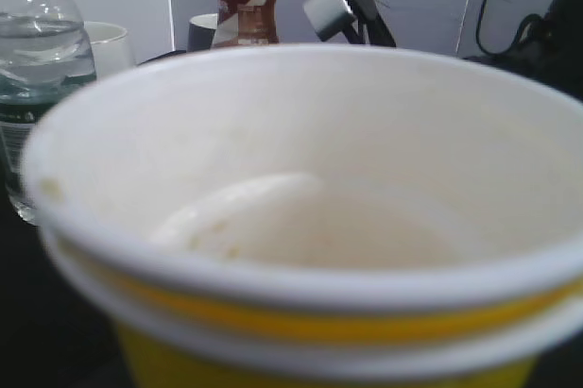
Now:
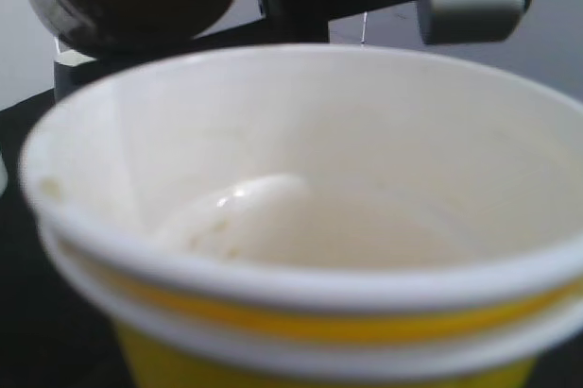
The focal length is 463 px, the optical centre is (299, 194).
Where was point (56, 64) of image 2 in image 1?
[192, 26]
